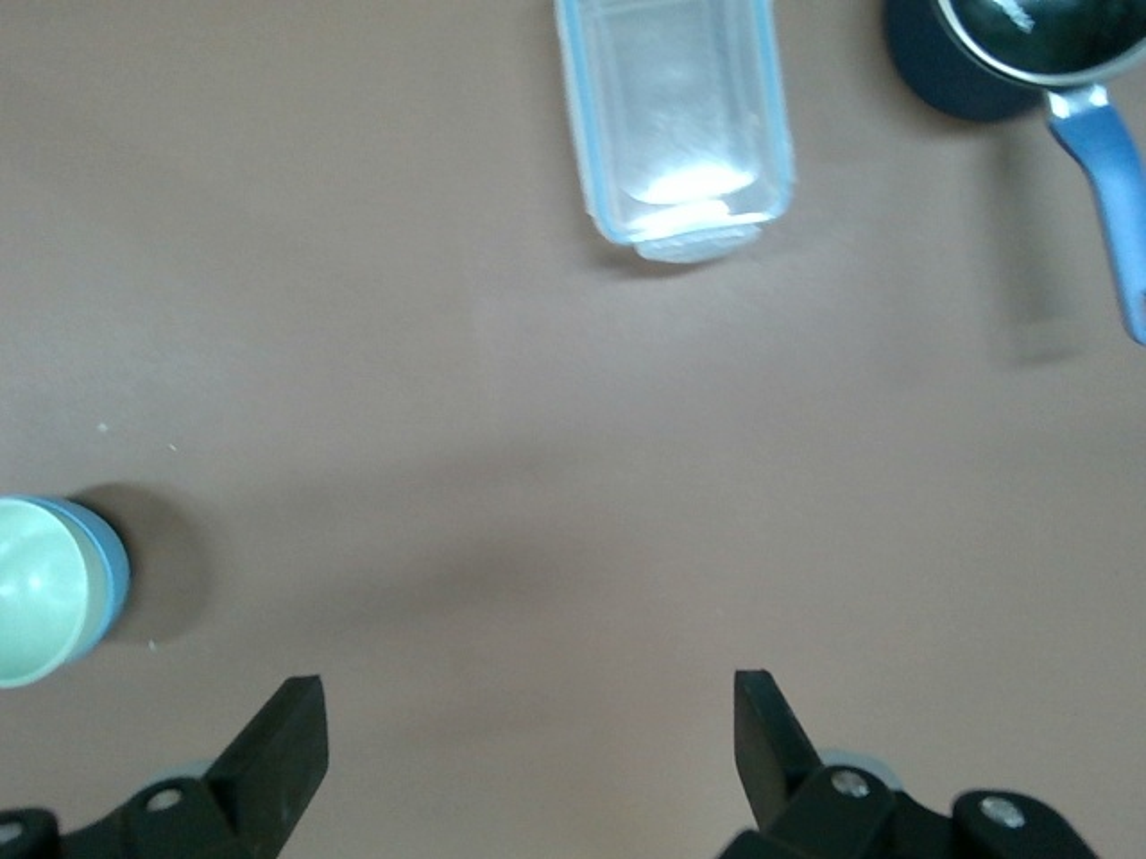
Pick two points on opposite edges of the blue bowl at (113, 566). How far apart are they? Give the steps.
Real size ≈ 11.8 cm
Opposite edges: (65, 500), (65, 663)
Apparent size = 663 - 500 = 163 px
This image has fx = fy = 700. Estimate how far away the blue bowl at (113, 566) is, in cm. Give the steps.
Distance from the camera = focal length * real size / apparent size = 700 * 11.8 / 163 = 50.7 cm
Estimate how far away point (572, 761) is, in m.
0.578
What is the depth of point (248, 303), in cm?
54.1
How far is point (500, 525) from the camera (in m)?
0.559
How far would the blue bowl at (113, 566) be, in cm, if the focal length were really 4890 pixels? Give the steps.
Distance from the camera = focal length * real size / apparent size = 4890 * 11.8 / 163 = 354.0 cm
